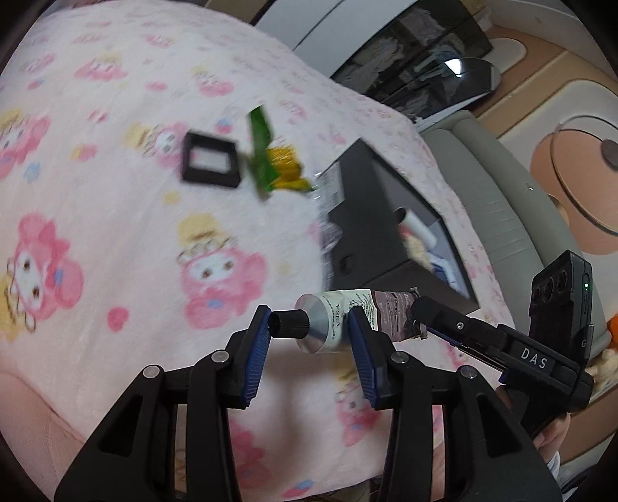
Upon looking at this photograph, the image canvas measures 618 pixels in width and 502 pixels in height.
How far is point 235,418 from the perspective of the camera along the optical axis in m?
0.136

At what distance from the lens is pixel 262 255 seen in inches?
8.89

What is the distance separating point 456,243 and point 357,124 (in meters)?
0.557

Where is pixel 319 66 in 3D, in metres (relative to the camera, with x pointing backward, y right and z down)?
(-1.500, 0.094, -1.502)

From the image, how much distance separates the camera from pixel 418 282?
239 millimetres

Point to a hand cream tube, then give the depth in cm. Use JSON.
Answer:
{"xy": [332, 316], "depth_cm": 11.8}

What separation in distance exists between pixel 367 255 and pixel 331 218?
0.312 ft

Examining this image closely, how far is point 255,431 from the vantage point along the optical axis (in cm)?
13.8

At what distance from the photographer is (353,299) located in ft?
0.438

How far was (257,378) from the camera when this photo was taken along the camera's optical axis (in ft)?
0.265

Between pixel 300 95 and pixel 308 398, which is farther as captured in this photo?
pixel 300 95

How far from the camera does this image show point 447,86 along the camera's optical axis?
1.593 m

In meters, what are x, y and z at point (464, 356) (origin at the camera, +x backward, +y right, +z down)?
(-0.366, 0.317, 0.213)

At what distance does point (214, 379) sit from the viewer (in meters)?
0.065

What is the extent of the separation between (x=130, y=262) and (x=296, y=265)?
0.531ft

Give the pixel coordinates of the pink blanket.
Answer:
(97, 232)

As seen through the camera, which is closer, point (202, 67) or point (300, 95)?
point (202, 67)

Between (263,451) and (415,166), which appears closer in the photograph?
(263,451)

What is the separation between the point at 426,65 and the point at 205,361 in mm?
2386

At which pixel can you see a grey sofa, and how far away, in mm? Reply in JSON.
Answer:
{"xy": [498, 216], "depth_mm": 772}
